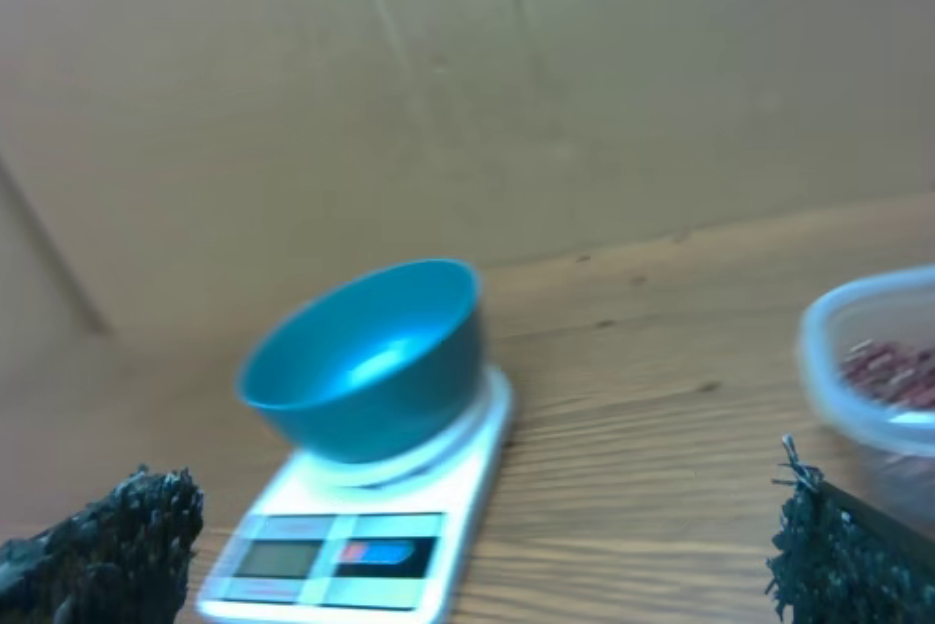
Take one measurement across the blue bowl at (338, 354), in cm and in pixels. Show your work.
Actual size ~ 13.4 cm
Edges: (270, 421), (480, 316)
Size in pixels = sqrt((480 - 270)**2 + (421 - 316)**2) = 235 px
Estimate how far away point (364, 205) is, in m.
0.707
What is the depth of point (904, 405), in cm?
26.7
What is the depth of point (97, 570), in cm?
7.2
